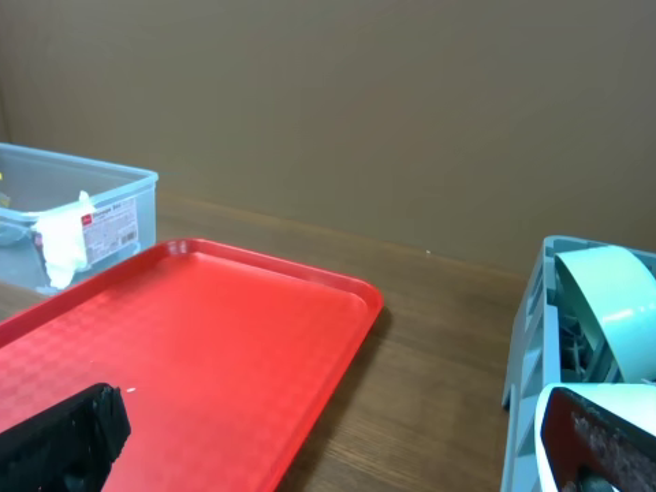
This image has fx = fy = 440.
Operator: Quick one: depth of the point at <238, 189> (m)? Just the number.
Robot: 0.74
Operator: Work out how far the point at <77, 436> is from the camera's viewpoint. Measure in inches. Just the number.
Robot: 3
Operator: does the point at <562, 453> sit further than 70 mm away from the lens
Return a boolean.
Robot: true
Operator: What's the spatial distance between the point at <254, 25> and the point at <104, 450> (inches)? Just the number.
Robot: 25
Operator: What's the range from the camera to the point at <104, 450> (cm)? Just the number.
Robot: 9
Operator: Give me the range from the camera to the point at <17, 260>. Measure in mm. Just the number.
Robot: 451
